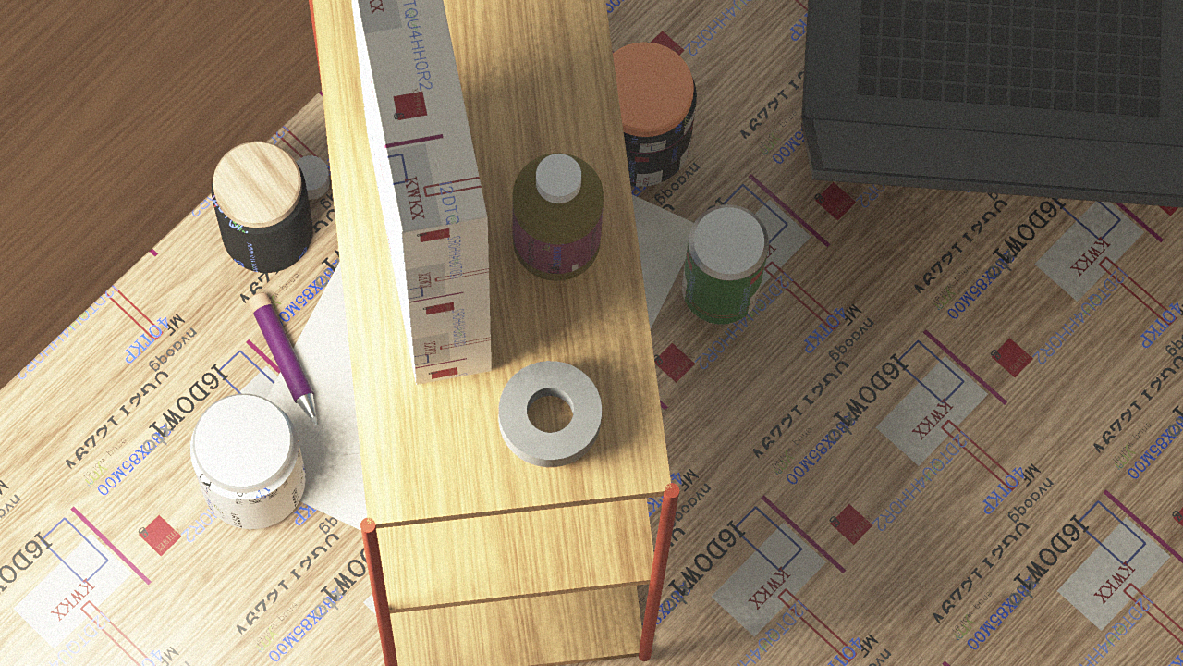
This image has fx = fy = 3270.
I'd like to know the distance between the box at (427, 184) and the jar at (654, 110).
a) 186 cm
b) 50 cm
c) 78 cm
d) 120 cm
c
Would you say the box at (427, 184) is behind the point at (966, 25), depth-wise, from the camera's view?
a) Yes
b) No
b
Say the depth of the cap at (314, 176).
a) 462 cm
b) 1261 cm
c) 763 cm
d) 279 cm
d
What's the range from the camera to the can at (725, 264)?
a) 434 cm
b) 1145 cm
c) 705 cm
d) 267 cm
d
How far from the camera would you say the point at (977, 117) is?
a) 284 cm
b) 578 cm
a
how far away is the point at (115, 80) from the camera in this shot
a) 240 cm
b) 370 cm
b
How far away does the jar at (654, 110) sit from the point where this was shot?
a) 134 cm
b) 32 cm
c) 66 cm
d) 271 cm
d
Camera distance of the point at (920, 49)?
a) 524 cm
b) 285 cm
c) 964 cm
d) 1772 cm
b
